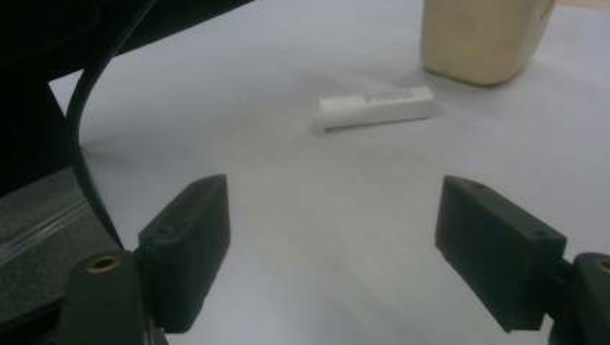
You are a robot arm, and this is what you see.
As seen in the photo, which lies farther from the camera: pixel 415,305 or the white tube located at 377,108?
The white tube located at 377,108.
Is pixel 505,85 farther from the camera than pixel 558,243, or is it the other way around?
Pixel 505,85.
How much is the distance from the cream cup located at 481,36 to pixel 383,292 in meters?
Roughly 0.208 metres.
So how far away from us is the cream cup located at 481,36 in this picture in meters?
Roughly 0.240 metres.
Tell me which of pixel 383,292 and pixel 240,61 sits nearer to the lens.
Pixel 383,292.
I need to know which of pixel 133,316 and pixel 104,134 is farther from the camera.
Pixel 104,134.
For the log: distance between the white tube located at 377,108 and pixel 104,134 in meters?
Roughly 0.265 metres.
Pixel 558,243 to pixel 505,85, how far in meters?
Roughly 0.256 metres.
